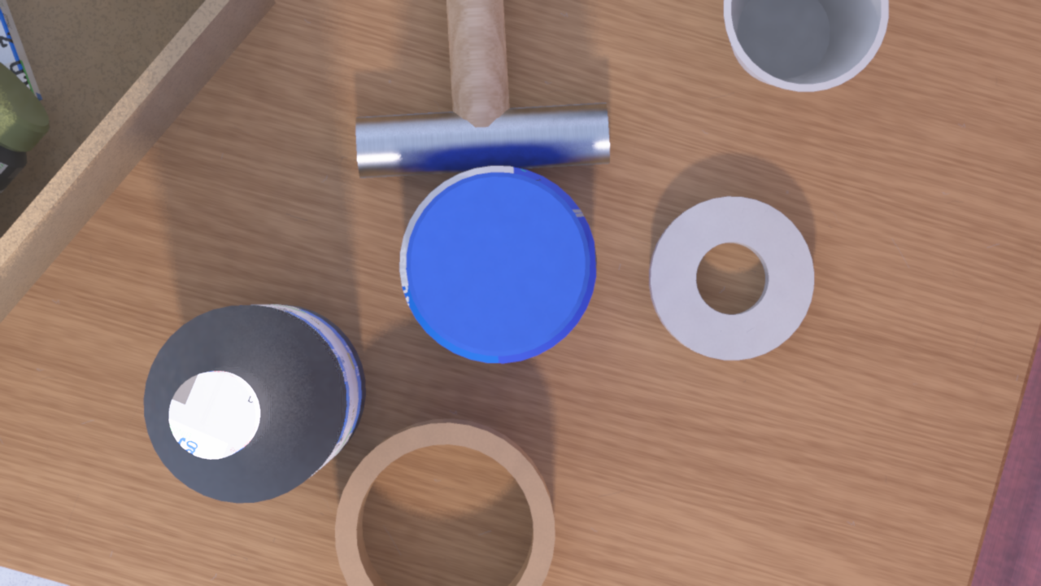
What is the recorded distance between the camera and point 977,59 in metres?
1.362

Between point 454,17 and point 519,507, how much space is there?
8.60 inches

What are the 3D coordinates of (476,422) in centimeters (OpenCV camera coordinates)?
(-1.9, 5.7, 136.1)

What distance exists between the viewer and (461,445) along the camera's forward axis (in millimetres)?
1313

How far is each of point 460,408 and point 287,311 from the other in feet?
0.528

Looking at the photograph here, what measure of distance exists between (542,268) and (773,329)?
0.132m

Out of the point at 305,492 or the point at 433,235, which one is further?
the point at 305,492

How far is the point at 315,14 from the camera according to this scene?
1.362m

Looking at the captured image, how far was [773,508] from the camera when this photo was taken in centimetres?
136.1

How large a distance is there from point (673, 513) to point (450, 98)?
0.685 feet

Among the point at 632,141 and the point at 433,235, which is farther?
the point at 632,141

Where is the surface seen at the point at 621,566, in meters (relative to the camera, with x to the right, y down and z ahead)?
(0.045, 0.121, 1.361)

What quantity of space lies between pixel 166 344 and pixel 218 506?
20.2cm

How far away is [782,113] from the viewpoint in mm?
1362

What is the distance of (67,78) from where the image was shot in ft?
4.458

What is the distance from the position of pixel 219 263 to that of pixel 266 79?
0.276 ft

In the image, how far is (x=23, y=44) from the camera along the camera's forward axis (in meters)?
1.359

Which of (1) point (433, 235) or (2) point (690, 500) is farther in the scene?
(2) point (690, 500)

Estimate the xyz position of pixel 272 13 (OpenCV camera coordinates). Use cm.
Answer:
(-11.0, -12.4, 136.2)

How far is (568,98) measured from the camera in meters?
1.362

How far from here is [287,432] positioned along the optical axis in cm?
113.9
